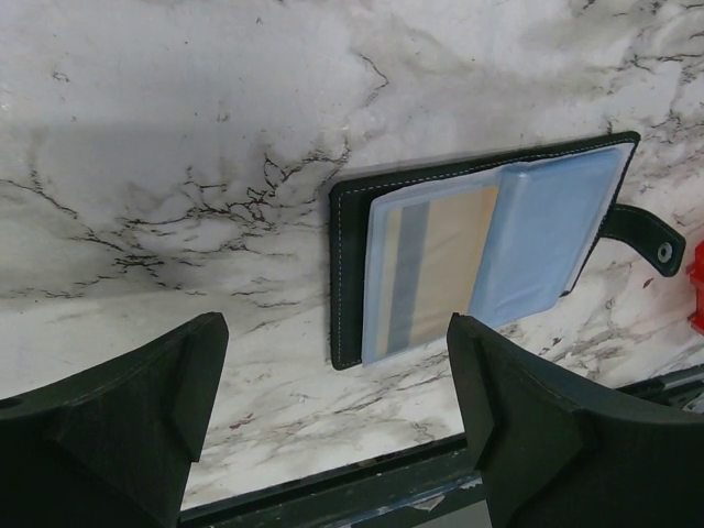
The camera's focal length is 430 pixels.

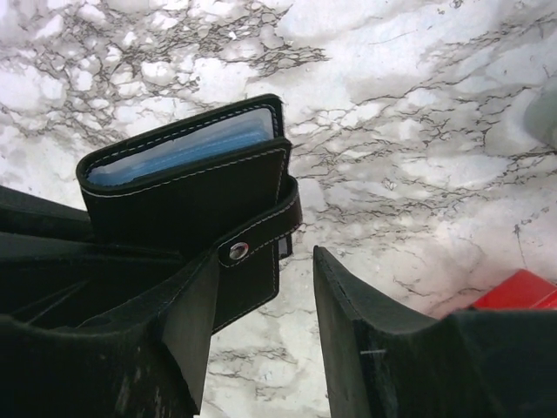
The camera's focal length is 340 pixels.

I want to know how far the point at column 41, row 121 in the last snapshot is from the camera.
Roughly 38 centimeters
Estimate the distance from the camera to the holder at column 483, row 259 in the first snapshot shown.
Roughly 21 centimeters
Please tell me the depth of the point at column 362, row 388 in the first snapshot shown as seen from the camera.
Roughly 25 centimeters
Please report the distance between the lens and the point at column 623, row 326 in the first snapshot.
Roughly 34 centimeters
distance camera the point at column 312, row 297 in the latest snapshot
Roughly 30 centimeters
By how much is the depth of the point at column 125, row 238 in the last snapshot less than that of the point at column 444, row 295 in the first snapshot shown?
9 centimeters
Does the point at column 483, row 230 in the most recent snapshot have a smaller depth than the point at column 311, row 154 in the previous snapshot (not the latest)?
No
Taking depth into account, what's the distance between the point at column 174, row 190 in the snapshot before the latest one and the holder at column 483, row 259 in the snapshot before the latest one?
Roughly 14 centimeters
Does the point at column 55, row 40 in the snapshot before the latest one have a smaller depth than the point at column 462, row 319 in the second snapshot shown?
No
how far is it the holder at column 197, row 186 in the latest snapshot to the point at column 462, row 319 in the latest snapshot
Roughly 10 centimeters
